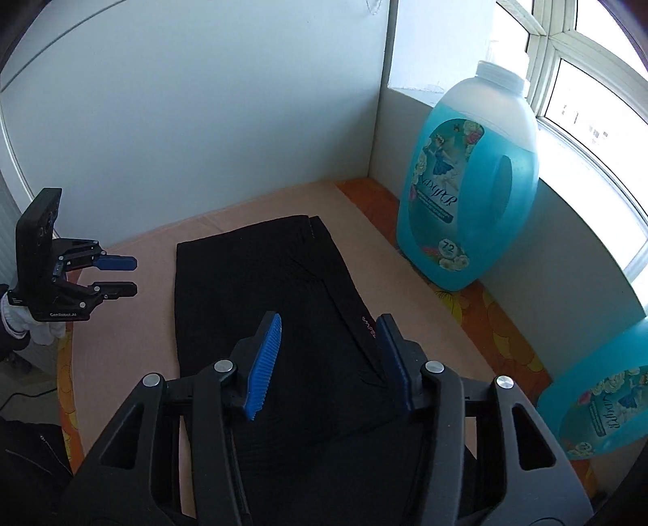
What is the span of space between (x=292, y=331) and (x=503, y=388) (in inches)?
8.17

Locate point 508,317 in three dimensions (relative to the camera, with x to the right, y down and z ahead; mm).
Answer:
(260, 85, 276)

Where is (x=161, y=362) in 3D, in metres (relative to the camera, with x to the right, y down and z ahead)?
(-0.177, 0.115, 0.211)

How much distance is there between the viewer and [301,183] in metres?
0.427

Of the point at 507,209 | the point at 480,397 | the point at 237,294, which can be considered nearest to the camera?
the point at 480,397

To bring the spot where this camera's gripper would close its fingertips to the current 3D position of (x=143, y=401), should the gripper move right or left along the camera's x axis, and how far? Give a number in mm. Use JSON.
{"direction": "left", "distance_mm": 57}

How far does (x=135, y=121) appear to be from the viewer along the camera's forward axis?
0.712 feet

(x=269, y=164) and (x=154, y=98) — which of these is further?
(x=269, y=164)

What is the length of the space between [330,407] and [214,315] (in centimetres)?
15.5

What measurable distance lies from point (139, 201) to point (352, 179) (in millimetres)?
381

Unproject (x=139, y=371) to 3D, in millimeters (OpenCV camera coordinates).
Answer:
(-206, 128, 199)

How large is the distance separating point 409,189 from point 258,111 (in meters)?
0.232

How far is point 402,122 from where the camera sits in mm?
349

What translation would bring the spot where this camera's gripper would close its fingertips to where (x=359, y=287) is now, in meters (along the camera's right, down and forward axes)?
(0.040, 0.000, 0.167)

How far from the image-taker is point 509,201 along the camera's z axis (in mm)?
197

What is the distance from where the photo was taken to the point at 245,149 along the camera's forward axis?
0.336m

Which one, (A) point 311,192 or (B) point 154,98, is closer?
(B) point 154,98

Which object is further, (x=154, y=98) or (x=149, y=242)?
(x=149, y=242)

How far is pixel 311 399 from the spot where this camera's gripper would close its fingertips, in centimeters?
11.0

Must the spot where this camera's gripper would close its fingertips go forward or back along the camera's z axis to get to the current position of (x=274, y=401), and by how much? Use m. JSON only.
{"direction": "forward", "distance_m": 0.058}

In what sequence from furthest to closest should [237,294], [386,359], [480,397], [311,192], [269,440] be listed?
[311,192], [237,294], [269,440], [386,359], [480,397]

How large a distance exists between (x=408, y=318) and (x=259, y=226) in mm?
232

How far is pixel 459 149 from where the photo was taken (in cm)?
20.7

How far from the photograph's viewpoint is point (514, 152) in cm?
16.3

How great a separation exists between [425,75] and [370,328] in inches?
17.27

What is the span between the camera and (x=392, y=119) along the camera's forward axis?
36.5 cm

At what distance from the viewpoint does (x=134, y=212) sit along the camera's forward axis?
304mm
